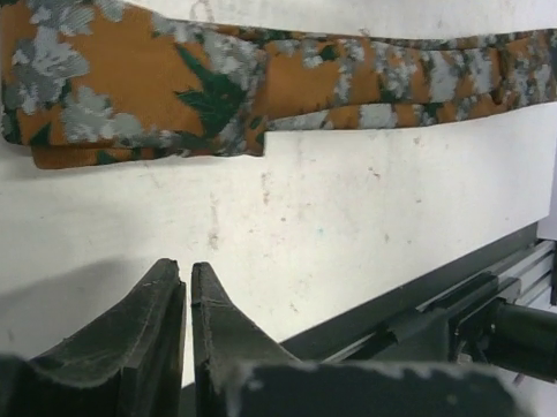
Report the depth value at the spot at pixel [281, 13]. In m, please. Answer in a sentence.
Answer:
In camera coordinates, the spot at pixel [281, 13] has a depth of 0.222 meters.
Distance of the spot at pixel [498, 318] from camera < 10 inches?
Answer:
No.
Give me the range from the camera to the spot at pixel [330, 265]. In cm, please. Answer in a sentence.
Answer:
The spot at pixel [330, 265] lies at roughly 28.0 centimeters from the camera.
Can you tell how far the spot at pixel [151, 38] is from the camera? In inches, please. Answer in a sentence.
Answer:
The distance between the lens and the spot at pixel [151, 38] is 4.7 inches.
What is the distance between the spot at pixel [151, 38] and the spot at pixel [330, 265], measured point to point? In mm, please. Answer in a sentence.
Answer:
The 3D distance between the spot at pixel [151, 38] and the spot at pixel [330, 265] comes to 186 millimeters.
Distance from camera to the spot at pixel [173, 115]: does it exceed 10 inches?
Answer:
No.
